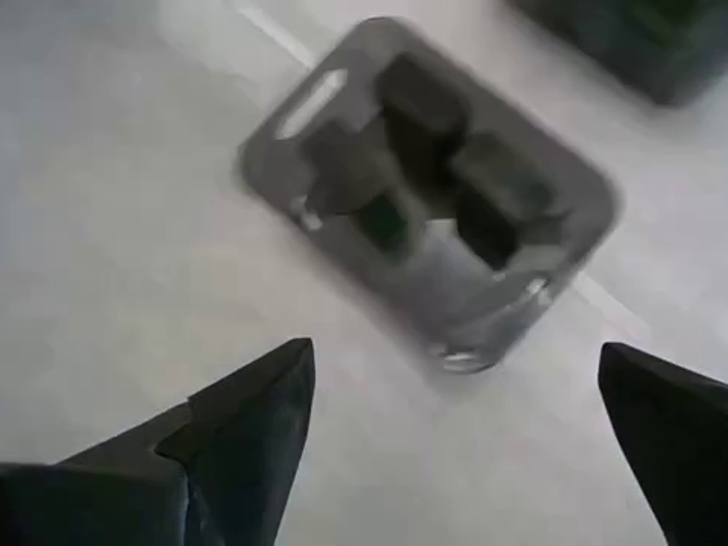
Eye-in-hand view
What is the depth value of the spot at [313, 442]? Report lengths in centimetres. Looks like 34.6 cm.
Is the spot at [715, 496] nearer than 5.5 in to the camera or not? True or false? true
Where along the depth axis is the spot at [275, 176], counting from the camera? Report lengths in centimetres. Approximately 31.0 cm.
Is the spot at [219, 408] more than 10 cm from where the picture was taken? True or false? false
